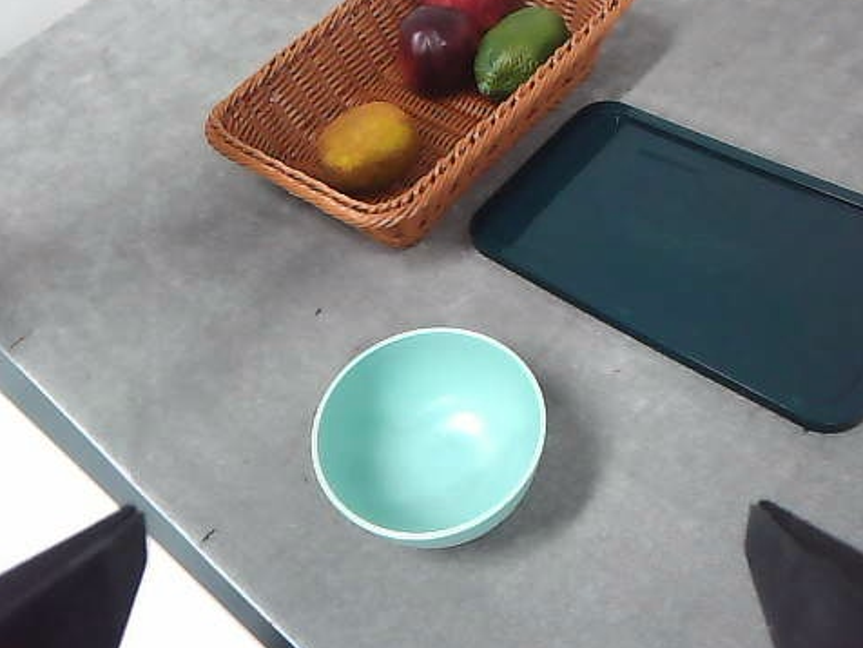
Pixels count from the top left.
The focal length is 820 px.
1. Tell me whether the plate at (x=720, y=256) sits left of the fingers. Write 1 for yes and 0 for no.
0
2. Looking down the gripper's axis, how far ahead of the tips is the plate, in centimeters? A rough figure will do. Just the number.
38
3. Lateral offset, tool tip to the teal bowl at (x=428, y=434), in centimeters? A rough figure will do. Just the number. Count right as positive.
-1
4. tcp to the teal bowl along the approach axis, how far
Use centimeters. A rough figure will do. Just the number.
31
